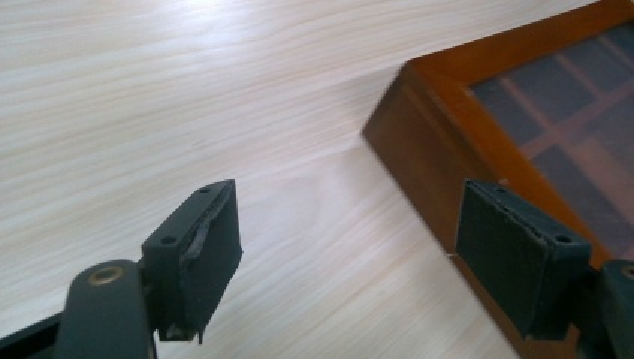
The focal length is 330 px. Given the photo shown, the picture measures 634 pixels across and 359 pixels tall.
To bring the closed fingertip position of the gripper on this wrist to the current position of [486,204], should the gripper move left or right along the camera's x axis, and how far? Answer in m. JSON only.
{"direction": "right", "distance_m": 0.034}

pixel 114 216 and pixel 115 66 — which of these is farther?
pixel 115 66

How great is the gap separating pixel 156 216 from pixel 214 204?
88 mm

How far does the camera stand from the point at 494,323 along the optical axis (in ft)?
0.570

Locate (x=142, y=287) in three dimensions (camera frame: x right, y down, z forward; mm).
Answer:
(-33, 20, 61)

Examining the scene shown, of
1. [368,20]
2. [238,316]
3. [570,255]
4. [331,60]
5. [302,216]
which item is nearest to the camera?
[570,255]

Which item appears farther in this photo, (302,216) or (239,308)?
(302,216)

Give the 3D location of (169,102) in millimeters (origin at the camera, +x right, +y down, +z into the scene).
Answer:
(-84, -44, 185)

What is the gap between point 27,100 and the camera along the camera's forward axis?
6.47 inches

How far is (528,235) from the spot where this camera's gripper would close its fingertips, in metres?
0.057

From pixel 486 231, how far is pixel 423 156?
93 millimetres

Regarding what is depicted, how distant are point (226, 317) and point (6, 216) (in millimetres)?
105

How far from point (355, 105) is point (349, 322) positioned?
0.446 ft

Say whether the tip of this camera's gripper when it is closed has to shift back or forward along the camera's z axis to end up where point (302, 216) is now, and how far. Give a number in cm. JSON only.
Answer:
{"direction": "forward", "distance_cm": 6.1}

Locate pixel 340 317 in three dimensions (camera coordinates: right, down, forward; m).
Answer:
(0.011, 0.066, 0.156)

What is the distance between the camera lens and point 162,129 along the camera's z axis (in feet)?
0.579

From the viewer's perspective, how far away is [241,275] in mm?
153

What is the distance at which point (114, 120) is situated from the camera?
0.172m

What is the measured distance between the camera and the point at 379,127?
0.628 feet

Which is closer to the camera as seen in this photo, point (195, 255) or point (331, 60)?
point (195, 255)

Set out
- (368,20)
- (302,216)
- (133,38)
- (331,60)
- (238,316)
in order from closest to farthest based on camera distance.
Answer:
(238,316) < (302,216) < (133,38) < (331,60) < (368,20)

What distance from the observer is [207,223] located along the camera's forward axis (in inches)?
3.04

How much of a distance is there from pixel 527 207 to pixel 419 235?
11.1 centimetres

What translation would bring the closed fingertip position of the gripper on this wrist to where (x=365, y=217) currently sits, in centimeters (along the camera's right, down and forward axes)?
(1.8, 1.4, 7.0)

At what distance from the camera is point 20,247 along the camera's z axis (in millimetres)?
136

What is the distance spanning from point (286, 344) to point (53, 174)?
0.135 m

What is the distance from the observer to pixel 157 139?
0.173 m
